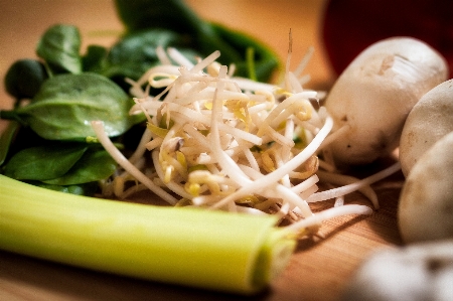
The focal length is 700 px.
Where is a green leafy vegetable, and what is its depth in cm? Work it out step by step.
Position in the image: (43, 161)
Endpoints: (4, 171), (86, 149)
Apparent span = √((86 - 4)² + (171 - 149)²) = 85 px
Physical span ≈ 3.5 cm
Distance = focal length · physical span / apparent span = 700 · 3.5 / 85 = 28.8 cm
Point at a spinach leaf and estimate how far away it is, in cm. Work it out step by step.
Position in the image: (78, 108)
Endpoints: (2, 112), (131, 104)
Apparent span = √((131 - 2)² + (112 - 104)²) = 129 px
Physical span ≈ 5.5 cm
Distance = focal length · physical span / apparent span = 700 · 5.5 / 129 = 29.8 cm
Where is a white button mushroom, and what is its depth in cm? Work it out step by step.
Position in the image: (381, 96)
Endpoints: (334, 158), (421, 41)
Apparent span = √((421 - 334)² + (158 - 41)²) = 146 px
Physical span ≈ 6.2 cm
Distance = focal length · physical span / apparent span = 700 · 6.2 / 146 = 29.7 cm
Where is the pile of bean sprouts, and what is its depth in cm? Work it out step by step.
Position in the image: (234, 145)
Endpoints: (98, 121), (397, 169)
Apparent span = √((397 - 98)² + (169 - 121)²) = 303 px
Physical span ≈ 12.2 cm
Distance = focal length · physical span / apparent span = 700 · 12.2 / 303 = 28.2 cm
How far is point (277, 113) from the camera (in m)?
0.288
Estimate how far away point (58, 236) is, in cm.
24.2
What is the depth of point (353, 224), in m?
0.269
